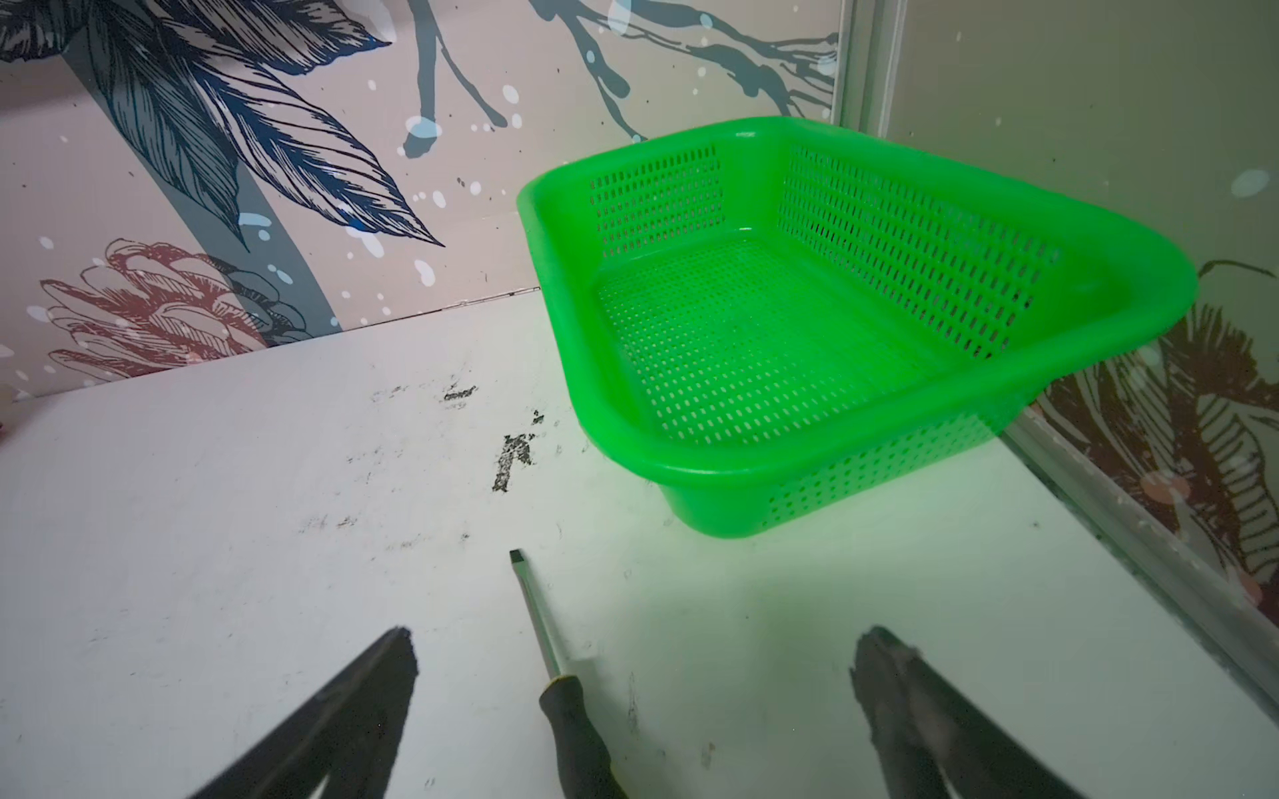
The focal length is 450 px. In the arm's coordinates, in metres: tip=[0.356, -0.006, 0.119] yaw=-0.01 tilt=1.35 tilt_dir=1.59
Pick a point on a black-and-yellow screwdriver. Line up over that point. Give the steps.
Black-and-yellow screwdriver: at (588, 770)
Where the gripper would land: (671, 786)
Error right in the picture ~ -0.027 m
Error up in the picture ~ 0.002 m
Picture right, in the arm's axes = (cos(yaw), sin(yaw)) = (cos(-0.01), sin(-0.01)) = (1.000, -0.010)
Picture up, in the arm's axes = (-sin(yaw), cos(yaw)) = (0.010, 1.000)
Move = error right * picture right + error up * picture up = -0.027 * (1.000, -0.010) + 0.002 * (0.010, 1.000) = (-0.027, 0.002) m
New position = tip + move = (0.356, -0.006) + (-0.027, 0.002) = (0.329, -0.004) m
Length of the move = sqrt((-0.027)**2 + 0.002**2) = 0.027 m
Lined up before moving (within 0.02 m)? 0.027 >= 0.02, so no
